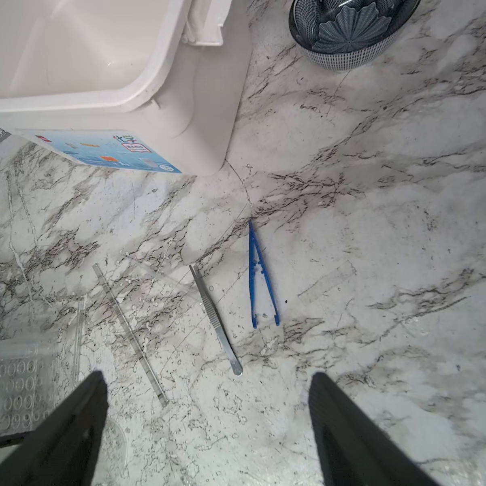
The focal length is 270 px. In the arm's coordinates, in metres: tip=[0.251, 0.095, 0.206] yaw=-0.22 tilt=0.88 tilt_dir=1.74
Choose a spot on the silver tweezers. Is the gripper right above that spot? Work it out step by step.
Silver tweezers: pixel (210, 309)
Going straight down, the gripper lands at: (289, 351)
Offset right in the image ≈ -0.079 m
Offset up in the image ≈ 0.039 m
Image right, in the arm's axes = (cos(yaw), sin(yaw)) = (cos(-0.22), sin(-0.22)) = (0.976, -0.218)
Image up, in the arm's axes = (-sin(yaw), cos(yaw)) = (0.218, 0.976)
Move = offset right * image right + offset up * image up = -0.079 * (0.976, -0.218) + 0.039 * (0.218, 0.976) = (-0.069, 0.055) m
New position = tip + move = (0.251, 0.095) + (-0.069, 0.055) = (0.182, 0.150) m
Length of the move = sqrt((-0.069)^2 + 0.055^2) = 0.088 m
Lined up (within 0.02 m)? 0.088 >= 0.02, so no
